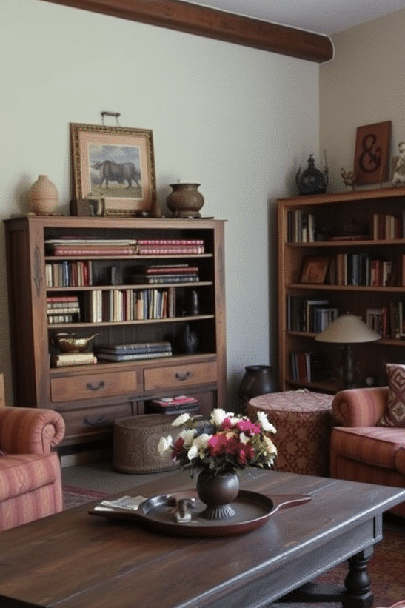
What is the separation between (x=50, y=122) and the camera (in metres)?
5.48

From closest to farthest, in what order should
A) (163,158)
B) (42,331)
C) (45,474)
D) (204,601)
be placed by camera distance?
(204,601) < (45,474) < (42,331) < (163,158)

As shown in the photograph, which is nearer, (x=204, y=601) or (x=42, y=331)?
(x=204, y=601)

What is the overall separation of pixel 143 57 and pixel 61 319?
1971 mm

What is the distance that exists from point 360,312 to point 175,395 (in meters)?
1.69

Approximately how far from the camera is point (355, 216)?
21.5 ft

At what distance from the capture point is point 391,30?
6277 millimetres

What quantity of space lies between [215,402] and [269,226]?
1629 mm

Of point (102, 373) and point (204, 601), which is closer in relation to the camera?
point (204, 601)

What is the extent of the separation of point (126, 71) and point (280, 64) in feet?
4.92

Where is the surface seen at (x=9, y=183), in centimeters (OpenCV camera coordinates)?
(-122, -76, 532)

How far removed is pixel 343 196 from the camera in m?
6.11

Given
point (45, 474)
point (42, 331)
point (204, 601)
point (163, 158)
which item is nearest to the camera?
point (204, 601)

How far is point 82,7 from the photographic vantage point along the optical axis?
555 centimetres

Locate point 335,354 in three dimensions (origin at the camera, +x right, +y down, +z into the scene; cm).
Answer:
(107, 41, 669)

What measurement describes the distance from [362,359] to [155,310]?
5.73 feet

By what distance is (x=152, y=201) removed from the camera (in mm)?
5915

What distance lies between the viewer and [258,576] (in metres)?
2.46

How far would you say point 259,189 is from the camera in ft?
21.9

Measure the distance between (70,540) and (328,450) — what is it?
234 cm

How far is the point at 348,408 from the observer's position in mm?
4435

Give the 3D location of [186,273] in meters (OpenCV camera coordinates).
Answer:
(-0.12, -0.21, 5.91)

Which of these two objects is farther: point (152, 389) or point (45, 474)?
point (152, 389)
